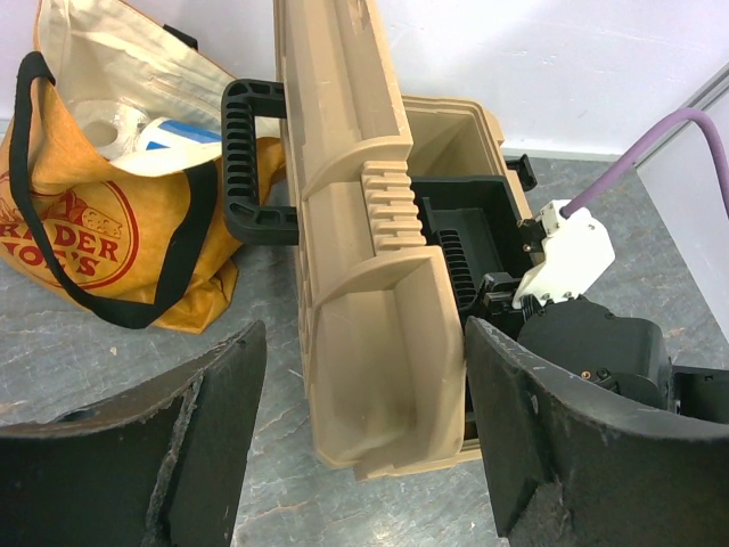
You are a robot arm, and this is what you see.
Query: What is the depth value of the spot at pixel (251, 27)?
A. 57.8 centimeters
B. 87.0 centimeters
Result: A
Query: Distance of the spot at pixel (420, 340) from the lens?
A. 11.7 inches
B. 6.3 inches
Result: B
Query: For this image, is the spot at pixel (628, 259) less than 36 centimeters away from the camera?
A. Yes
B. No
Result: B
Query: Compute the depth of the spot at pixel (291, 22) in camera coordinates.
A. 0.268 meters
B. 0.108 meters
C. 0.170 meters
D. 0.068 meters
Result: A
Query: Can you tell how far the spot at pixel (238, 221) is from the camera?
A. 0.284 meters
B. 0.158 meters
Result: A
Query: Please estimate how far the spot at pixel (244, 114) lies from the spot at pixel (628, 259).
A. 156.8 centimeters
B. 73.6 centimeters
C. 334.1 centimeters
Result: B
